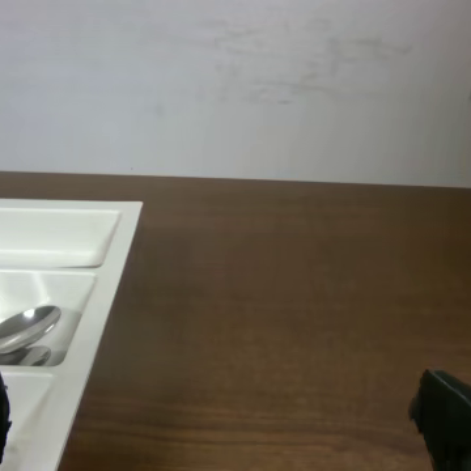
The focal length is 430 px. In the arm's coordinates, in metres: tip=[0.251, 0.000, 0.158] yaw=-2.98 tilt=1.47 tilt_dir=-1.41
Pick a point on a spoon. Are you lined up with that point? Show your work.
Spoon: pixel (29, 325)
Where the gripper would land if lowered straight down: below the image
Gap right in the image ≈ -0.143 m
Gap up in the image ≈ 0.187 m
Image right, in the arm's axes = (cos(yaw), sin(yaw)) = (cos(-2.98), sin(-2.98)) = (-0.987, -0.161)
Image up, in the arm's axes = (-sin(yaw), cos(yaw)) = (0.161, -0.987)
Move = gap right × image right + gap up × image up = -0.143 × (-0.987, -0.161) + 0.187 × (0.161, -0.987) = (0.171, -0.162) m
Target = tip + move = (0.251, 0.000) + (0.171, -0.162) = (0.422, -0.162) m
Distance to move = √(0.171² + (-0.162)²) = 0.236 m
Lined up (within 0.02 m)? 0.236 ≥ 0.02, so no
